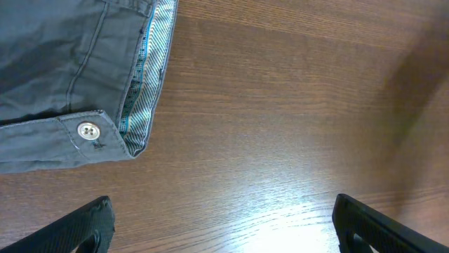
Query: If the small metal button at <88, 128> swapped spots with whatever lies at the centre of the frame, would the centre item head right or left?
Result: left
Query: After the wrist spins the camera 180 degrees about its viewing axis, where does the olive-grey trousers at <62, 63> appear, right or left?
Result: right
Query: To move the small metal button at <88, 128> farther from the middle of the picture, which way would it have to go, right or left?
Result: left
